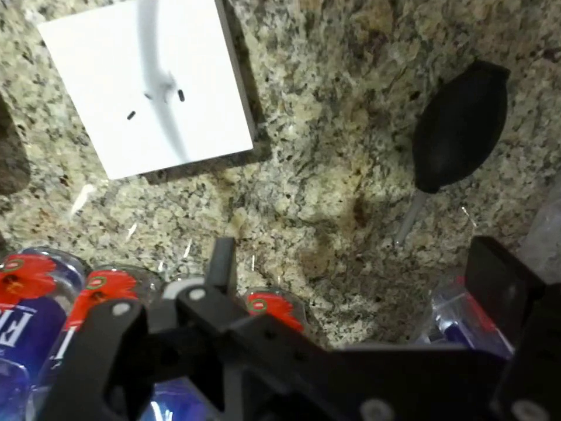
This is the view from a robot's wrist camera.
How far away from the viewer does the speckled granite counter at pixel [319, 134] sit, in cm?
32.4

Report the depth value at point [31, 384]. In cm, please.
27.8

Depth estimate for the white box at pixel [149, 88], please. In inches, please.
10.1

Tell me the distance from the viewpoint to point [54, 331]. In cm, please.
31.0

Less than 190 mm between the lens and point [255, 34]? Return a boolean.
false

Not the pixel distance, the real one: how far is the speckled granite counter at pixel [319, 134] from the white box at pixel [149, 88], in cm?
12.9

